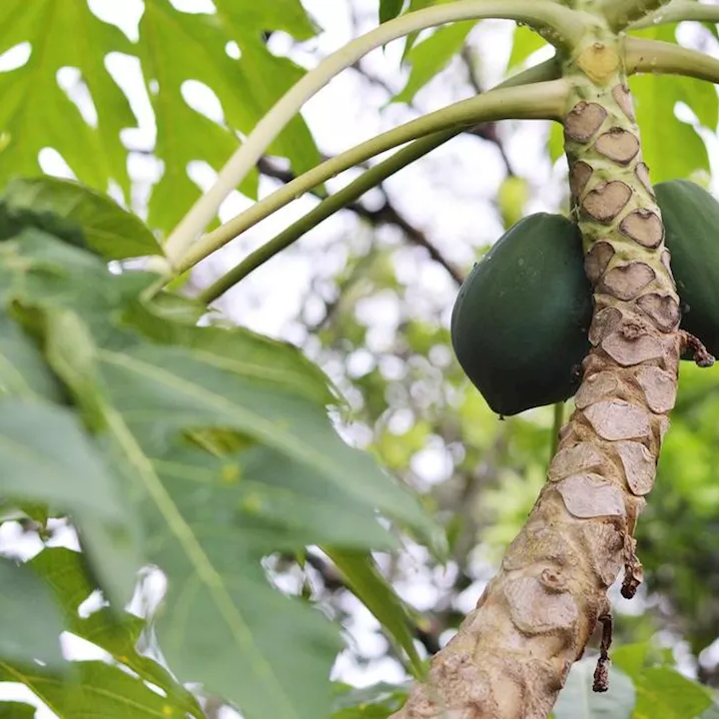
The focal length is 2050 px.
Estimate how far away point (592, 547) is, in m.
1.680
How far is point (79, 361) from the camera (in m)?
1.340
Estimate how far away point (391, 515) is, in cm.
130.1
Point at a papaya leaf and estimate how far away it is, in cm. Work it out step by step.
Pixel: (216, 489)
Edge pixels: (40, 236), (328, 700)
Span in the image = sqrt((328 - 40)**2 + (700 - 236)**2) = 546 px
Actual span ~ 35.0 cm
Distance = focal length * actual span / span in the image = 2050 * 35.0 / 546 = 131.4 cm
